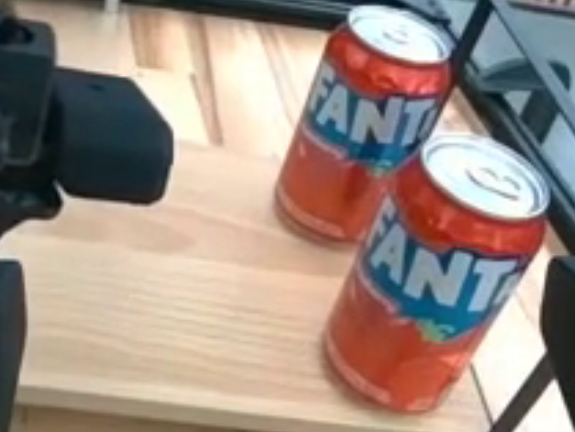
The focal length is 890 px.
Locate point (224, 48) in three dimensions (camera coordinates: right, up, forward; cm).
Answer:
(-5.3, 13.9, 72.8)

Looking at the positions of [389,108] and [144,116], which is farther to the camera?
[389,108]

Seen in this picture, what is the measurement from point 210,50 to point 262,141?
118mm

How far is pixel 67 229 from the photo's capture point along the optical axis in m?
0.449

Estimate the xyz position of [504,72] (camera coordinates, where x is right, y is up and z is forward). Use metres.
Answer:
(0.182, 0.122, 0.764)

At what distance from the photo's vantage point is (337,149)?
1.521 feet

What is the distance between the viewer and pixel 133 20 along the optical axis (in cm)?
71.9

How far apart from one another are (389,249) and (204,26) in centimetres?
42.6

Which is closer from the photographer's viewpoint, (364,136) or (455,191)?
(455,191)

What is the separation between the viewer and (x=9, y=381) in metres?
0.099

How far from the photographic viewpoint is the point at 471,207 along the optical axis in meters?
0.354

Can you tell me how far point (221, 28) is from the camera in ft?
2.464

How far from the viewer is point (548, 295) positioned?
4.39 inches

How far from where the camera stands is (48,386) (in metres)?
0.378

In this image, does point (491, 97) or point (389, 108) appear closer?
point (389, 108)

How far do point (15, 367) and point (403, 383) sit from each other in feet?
1.050

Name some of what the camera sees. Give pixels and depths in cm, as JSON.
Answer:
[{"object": "light-wood shelf", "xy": [160, 337], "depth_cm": 41.6}]

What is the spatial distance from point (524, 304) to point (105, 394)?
0.307 m
